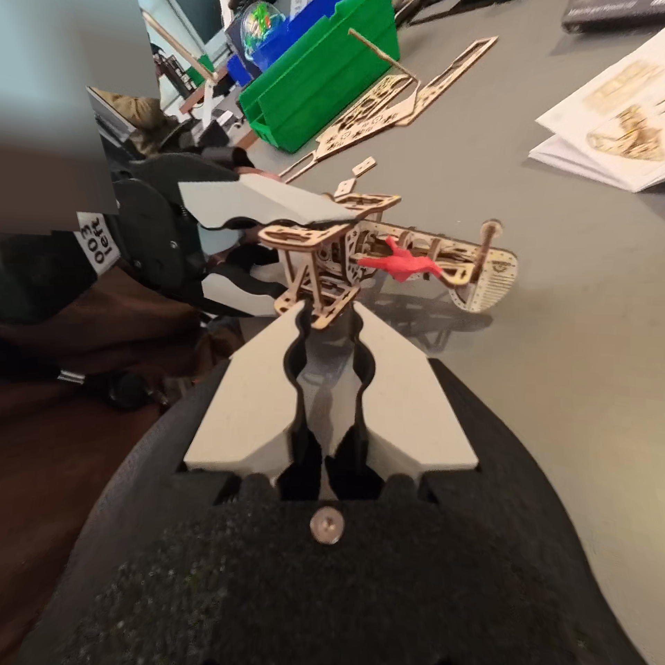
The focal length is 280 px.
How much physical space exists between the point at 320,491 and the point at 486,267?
0.554ft

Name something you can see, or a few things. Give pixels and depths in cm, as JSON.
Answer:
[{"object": "table", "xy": [539, 324], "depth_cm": 16.7}]

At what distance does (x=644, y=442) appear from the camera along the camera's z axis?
12.1 centimetres

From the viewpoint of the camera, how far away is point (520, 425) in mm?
147

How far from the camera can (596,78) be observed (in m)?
0.203

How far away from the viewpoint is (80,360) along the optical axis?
0.233 metres

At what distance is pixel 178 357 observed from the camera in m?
0.303

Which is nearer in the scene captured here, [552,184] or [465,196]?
[552,184]

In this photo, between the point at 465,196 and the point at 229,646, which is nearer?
the point at 229,646

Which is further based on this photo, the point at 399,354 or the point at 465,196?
the point at 465,196

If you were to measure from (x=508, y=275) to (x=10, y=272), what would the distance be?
0.236 m

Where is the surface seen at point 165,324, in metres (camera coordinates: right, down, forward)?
(-0.174, -0.009, 0.291)

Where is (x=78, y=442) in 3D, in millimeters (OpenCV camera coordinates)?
(-181, 79, 199)

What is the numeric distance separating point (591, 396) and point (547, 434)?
2.8cm

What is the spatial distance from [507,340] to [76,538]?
11.63 inches

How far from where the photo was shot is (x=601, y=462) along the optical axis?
124 millimetres

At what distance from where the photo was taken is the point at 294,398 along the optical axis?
8.0 centimetres

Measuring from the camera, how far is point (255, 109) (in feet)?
2.076
